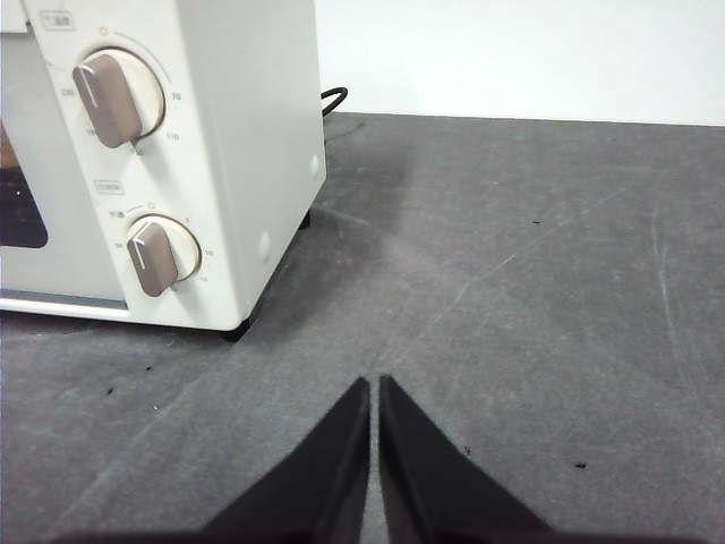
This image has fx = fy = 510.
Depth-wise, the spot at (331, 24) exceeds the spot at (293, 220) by 12 inches.
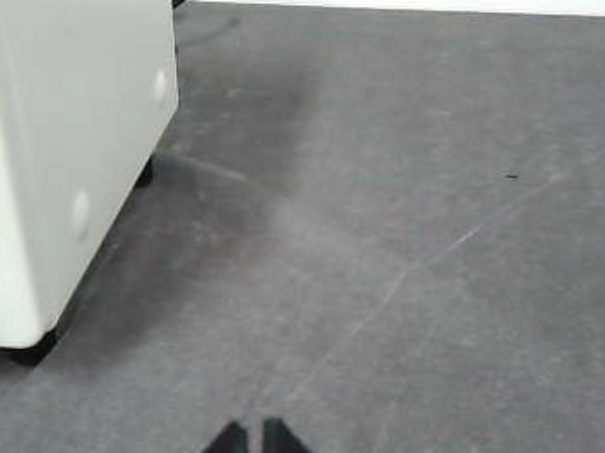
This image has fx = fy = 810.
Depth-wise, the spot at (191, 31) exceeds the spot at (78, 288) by 12 inches.
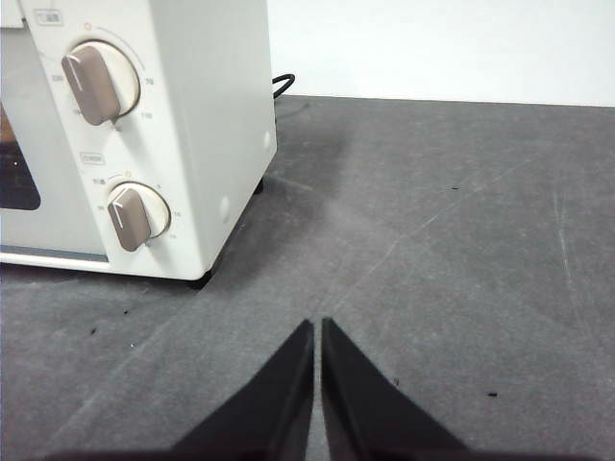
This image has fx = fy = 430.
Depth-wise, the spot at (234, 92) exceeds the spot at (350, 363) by 8 inches.
